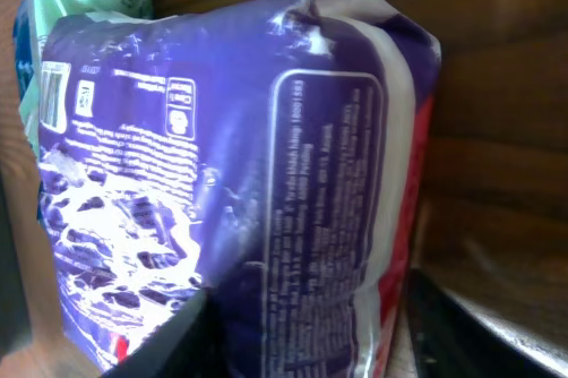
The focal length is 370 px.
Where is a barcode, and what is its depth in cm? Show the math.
Location: (54, 70)
Edge pixels: (51, 128), (56, 62)
Span in pixels = √((56 − 51)² + (128 − 62)²) = 66 px
True span ≈ 1.9 cm
Depth = focal length × true span / span in pixels = 370 × 1.9 / 66 = 10.7 cm
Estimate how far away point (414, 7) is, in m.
0.09
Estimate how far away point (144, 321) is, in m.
0.10
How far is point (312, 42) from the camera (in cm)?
6.0
